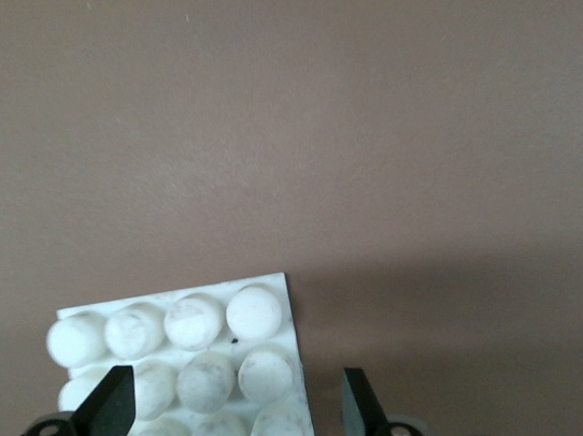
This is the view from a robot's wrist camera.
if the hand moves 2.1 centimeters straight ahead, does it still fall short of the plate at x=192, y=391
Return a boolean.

True

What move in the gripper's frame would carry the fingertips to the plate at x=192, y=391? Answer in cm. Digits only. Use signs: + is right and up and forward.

(-2.6, -2.2, 3.5)

